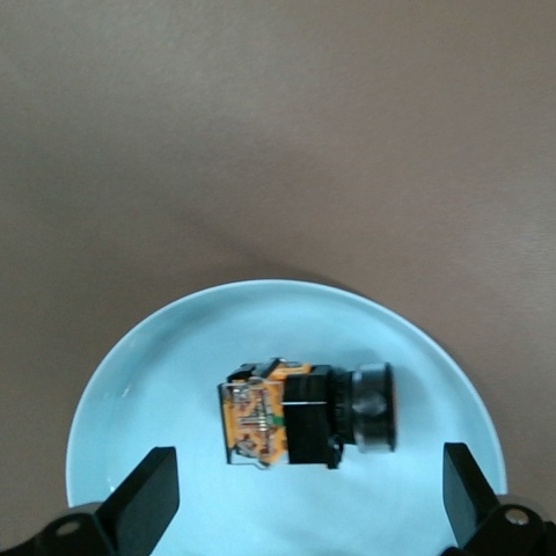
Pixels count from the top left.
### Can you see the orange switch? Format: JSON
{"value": true}

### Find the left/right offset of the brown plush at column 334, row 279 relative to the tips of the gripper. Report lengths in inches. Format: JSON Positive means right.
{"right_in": null}

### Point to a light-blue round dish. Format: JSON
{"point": [177, 383]}

